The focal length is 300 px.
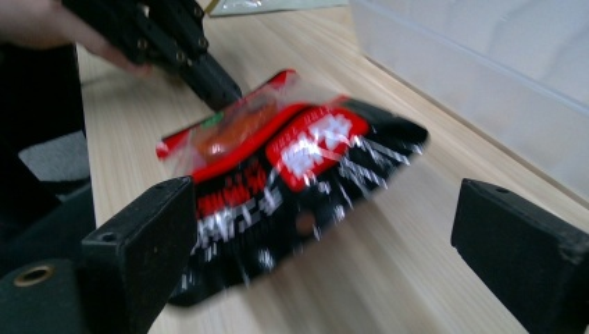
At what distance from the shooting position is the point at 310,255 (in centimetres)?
15.1

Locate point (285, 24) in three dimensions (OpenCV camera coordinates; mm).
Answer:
(-7, -133, 279)

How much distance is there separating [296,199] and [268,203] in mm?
14

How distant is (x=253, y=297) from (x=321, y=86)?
0.480 ft

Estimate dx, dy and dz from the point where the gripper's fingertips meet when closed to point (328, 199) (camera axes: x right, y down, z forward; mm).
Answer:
(5, 4, 5)

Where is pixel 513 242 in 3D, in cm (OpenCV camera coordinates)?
(5.2, 1.8, 7.0)

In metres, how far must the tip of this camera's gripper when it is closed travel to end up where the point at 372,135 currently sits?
0.03

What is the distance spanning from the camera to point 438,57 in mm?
149

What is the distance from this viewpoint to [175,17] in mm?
197

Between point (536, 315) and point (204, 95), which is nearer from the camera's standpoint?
point (536, 315)

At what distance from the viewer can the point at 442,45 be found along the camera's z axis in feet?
0.46

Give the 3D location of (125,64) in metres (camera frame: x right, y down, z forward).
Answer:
(-0.113, -0.070, 0.202)

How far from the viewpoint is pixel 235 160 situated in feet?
0.52

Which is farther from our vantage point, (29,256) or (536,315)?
(29,256)

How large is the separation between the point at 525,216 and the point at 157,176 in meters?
0.20

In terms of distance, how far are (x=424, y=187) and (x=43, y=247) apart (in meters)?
0.29

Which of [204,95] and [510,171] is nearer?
[510,171]

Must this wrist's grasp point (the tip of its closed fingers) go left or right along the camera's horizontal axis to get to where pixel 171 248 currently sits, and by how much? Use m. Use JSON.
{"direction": "left", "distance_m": 0.039}

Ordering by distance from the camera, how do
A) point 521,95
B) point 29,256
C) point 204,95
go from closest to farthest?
point 521,95 < point 204,95 < point 29,256

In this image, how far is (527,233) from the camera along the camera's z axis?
0.07 metres

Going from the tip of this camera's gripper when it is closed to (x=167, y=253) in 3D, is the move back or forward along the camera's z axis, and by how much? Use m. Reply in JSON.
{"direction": "back", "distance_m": 0.039}

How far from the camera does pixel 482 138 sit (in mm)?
164

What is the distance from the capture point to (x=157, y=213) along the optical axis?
68 mm

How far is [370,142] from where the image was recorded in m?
0.12

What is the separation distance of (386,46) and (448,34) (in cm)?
4.9

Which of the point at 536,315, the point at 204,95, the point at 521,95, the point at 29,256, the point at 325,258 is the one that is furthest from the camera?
the point at 29,256

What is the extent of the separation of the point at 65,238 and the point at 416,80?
0.29 metres
